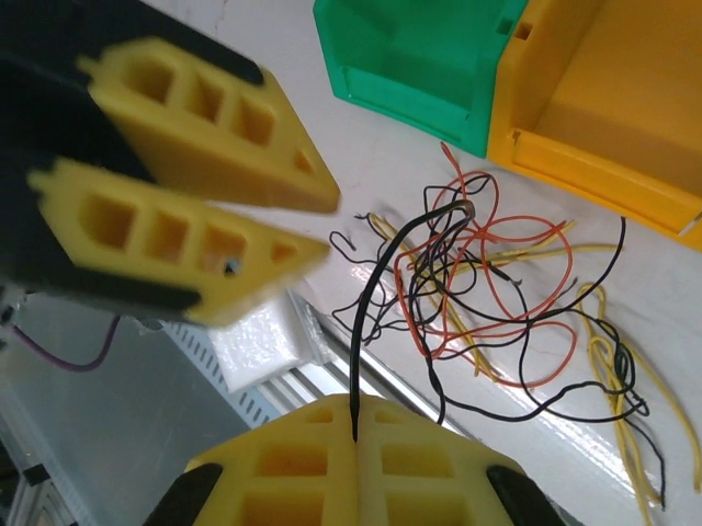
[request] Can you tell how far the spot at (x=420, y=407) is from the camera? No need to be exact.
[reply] 0.32 meters
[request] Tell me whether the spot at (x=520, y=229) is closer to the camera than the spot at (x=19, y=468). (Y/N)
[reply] Y
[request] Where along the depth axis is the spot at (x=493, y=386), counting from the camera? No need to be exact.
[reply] 0.29 meters
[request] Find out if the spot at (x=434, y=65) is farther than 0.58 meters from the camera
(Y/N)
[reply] N
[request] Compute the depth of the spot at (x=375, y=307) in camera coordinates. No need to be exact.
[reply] 0.33 meters
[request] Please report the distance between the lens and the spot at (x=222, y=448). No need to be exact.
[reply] 0.07 meters
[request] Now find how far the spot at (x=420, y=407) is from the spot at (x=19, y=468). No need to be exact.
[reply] 0.70 meters
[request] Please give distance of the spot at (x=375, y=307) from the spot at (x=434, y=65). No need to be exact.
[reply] 0.18 meters
